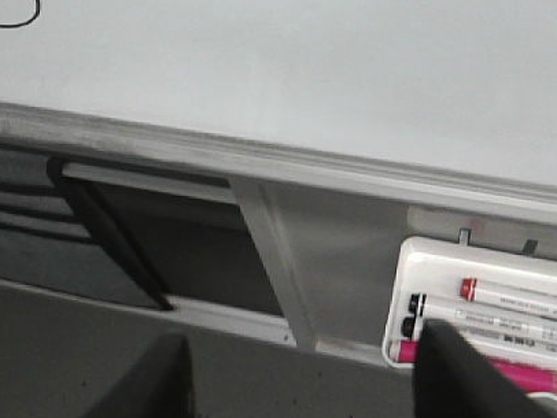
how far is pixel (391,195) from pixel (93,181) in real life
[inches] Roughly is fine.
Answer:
approx. 10 in
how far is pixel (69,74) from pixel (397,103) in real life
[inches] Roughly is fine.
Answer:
approx. 7 in
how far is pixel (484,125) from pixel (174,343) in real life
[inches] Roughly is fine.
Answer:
approx. 9 in
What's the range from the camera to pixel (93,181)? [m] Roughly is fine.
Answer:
approx. 0.50 m
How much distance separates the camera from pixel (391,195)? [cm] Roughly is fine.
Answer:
approx. 32 cm
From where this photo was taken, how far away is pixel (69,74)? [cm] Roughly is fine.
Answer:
approx. 34 cm
